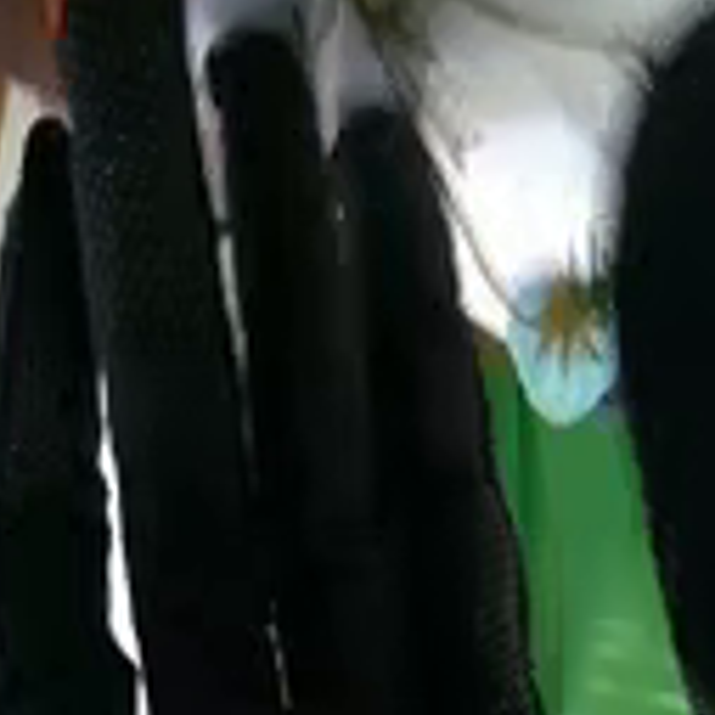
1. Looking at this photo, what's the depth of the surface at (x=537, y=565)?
About 143 centimetres from the camera.
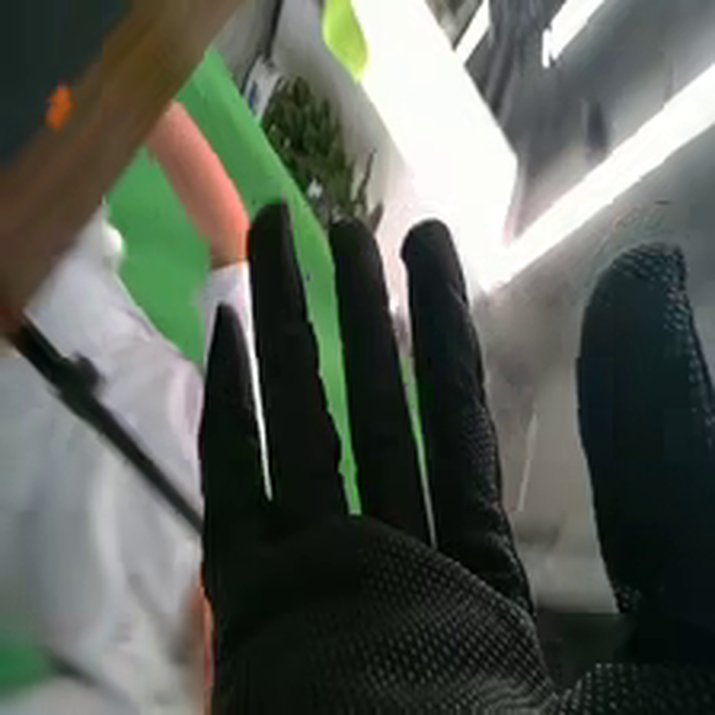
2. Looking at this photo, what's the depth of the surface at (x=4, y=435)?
About 54 centimetres from the camera.
